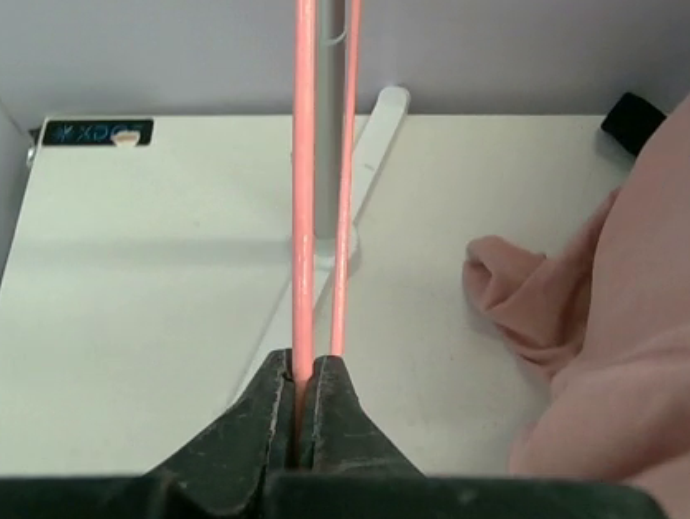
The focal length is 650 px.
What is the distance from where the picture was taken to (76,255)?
588 millimetres

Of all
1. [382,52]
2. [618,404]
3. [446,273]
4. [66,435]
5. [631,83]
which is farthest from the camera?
[631,83]

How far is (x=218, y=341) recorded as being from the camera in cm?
54.6

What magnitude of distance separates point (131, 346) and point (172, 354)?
0.123 ft

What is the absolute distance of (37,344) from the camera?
1.789ft

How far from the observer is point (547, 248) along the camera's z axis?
1.919 ft

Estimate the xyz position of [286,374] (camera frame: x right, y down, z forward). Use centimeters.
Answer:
(-1.1, 2.2, 12.4)

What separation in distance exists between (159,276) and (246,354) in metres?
0.11

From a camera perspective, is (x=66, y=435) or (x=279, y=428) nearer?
(x=279, y=428)

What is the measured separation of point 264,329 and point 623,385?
1.134 ft

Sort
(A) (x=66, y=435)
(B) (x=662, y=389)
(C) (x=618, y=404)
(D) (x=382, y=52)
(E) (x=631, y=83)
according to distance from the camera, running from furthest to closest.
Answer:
1. (E) (x=631, y=83)
2. (D) (x=382, y=52)
3. (A) (x=66, y=435)
4. (C) (x=618, y=404)
5. (B) (x=662, y=389)

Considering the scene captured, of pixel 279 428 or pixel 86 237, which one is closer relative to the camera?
pixel 279 428

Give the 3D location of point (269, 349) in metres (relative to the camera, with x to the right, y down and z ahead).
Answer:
(-0.062, 0.074, 0.530)

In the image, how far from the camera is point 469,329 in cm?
54.8

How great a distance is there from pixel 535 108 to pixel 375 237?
0.762 ft

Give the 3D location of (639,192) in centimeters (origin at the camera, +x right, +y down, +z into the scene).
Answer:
(18.6, -4.2, 41.4)

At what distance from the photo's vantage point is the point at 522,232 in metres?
0.59

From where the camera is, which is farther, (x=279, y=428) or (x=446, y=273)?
(x=446, y=273)

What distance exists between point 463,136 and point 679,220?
1.111 feet

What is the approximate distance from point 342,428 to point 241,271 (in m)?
0.49

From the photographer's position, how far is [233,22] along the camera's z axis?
573 mm

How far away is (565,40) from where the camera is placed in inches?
23.75

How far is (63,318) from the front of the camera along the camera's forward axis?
557mm
